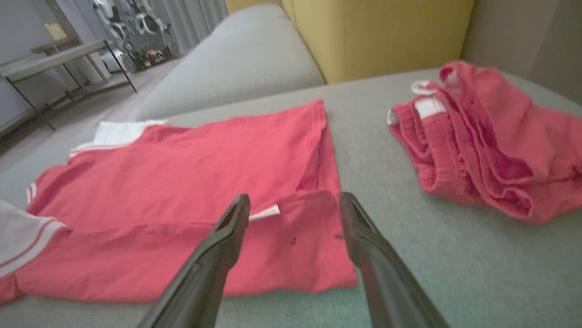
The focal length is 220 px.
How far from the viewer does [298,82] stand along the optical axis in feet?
1.941

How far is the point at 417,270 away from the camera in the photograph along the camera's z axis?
15.5 cm

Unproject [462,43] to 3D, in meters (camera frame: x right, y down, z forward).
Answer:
(0.396, -0.320, 0.499)

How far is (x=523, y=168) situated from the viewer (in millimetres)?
150

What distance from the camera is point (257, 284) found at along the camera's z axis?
15.2 cm

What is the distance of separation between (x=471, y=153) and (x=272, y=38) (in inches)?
36.07

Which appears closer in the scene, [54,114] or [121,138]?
[121,138]

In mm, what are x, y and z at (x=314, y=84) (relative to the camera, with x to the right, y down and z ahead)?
(63, -265, 607)

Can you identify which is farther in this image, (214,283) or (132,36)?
(132,36)

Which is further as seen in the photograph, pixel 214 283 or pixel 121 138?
pixel 121 138

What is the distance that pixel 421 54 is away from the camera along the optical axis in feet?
1.637

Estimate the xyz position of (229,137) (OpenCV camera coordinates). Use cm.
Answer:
(-8.4, -6.1, 30.3)

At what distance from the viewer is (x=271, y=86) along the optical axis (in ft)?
1.915

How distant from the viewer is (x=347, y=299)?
152mm

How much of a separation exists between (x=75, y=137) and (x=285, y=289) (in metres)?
2.061

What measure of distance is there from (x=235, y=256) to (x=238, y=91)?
1.894 feet

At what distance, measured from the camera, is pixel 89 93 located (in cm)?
210.3

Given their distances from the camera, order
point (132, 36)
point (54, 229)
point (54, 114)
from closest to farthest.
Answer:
point (54, 229), point (54, 114), point (132, 36)

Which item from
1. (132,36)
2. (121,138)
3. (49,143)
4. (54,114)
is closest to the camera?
(121,138)

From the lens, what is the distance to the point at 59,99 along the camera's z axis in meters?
2.130

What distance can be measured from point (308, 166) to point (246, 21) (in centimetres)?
168.9

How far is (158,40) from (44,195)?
337.0cm

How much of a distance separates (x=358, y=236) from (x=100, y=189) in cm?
32.3
